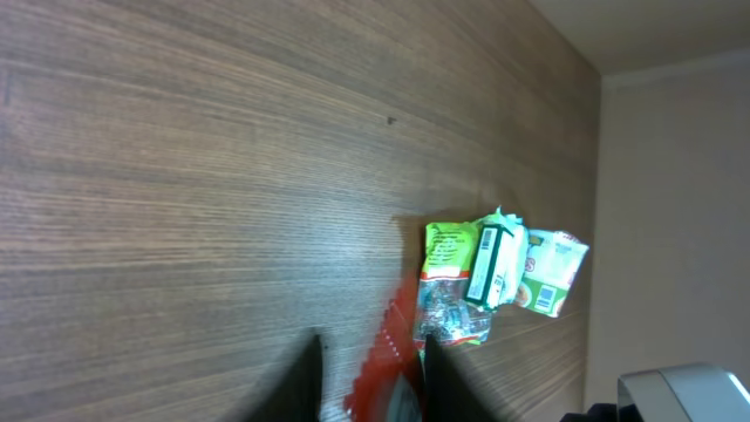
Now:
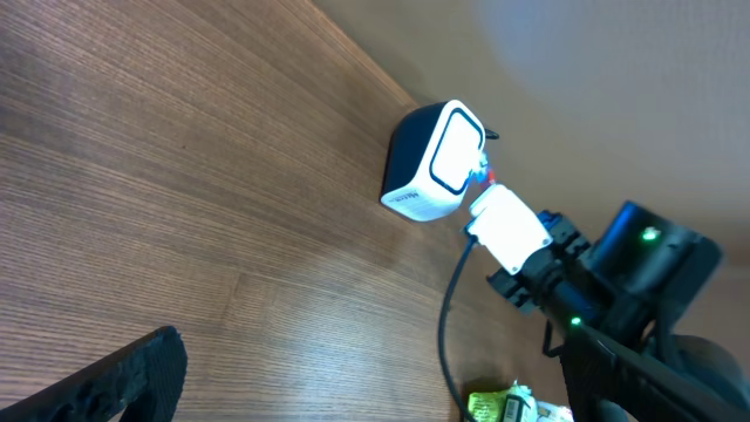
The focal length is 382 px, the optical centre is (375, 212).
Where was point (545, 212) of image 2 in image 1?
moved
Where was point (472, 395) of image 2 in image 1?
[430, 226]
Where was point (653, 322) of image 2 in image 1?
moved
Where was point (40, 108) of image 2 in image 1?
out of view
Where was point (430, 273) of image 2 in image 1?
[350, 69]
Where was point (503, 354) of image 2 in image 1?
[482, 179]
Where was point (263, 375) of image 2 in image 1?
[26, 216]
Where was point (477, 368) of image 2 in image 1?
[446, 197]
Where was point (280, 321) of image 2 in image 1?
[41, 133]
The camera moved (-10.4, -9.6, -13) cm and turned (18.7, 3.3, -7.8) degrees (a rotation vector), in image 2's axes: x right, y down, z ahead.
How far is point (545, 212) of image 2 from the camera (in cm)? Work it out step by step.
Match in image 1: it moved, so can't triangulate
Estimated depth: about 38.3 cm
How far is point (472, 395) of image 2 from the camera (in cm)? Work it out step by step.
Match in image 1: (430, 226)
Lens distortion: small
Corrected for the turn = (430, 226) rotated by (-18.7, -3.3, 7.8) degrees = (399, 363)
Parallax in x = 399 - 472 = -73 px
Pixels from centre = 399 - 375 = 24 px
Depth = (focal length * move right - pixels from centre * move ahead) / parallax = (382 * (-10.4) - 24 * (-13)) / (-73) = (-3972.8 - (-312)) / (-73) = -3660.8 / (-73) = 50.1 cm
